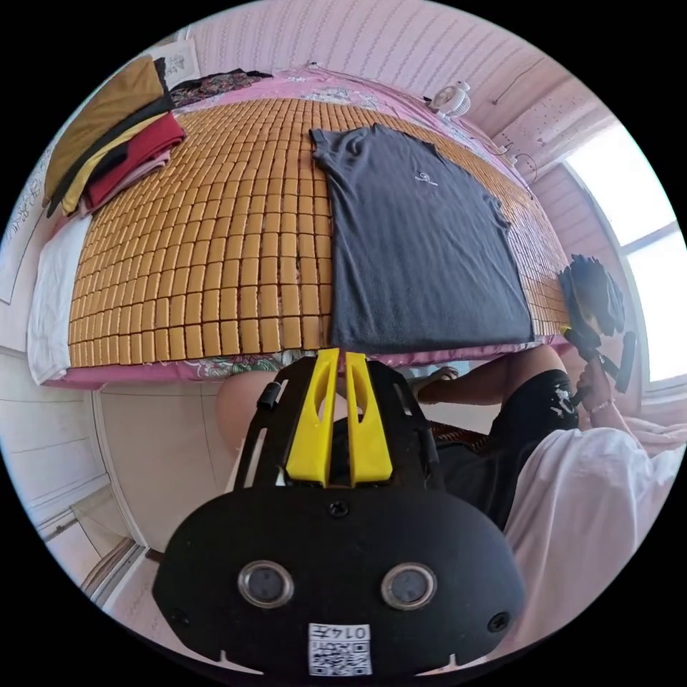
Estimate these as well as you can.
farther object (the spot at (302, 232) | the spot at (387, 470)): The spot at (302, 232).
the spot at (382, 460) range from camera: 6.4cm.
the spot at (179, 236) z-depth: 22.5cm.
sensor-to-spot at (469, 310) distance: 33.9cm.
